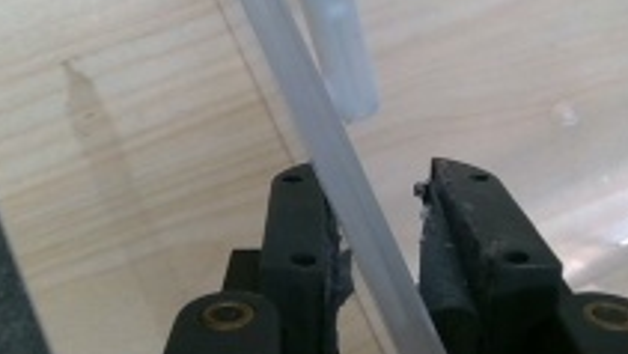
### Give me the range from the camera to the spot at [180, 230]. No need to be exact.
It's 0.17 metres away.

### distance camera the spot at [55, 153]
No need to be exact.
0.17 metres.

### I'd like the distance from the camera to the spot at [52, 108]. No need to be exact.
Looks like 0.17 metres.

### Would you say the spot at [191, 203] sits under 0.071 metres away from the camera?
no

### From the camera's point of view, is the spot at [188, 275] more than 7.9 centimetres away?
yes

